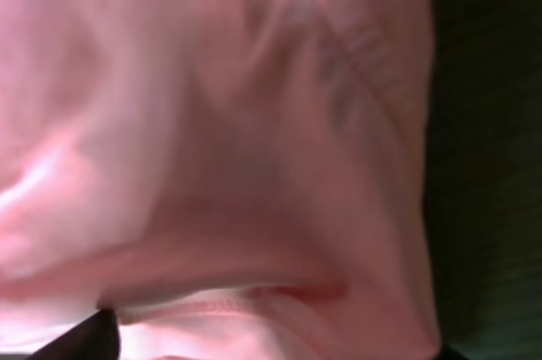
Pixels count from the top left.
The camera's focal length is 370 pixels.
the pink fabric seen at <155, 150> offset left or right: left by 2.5 cm
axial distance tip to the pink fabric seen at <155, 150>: 2.3 cm
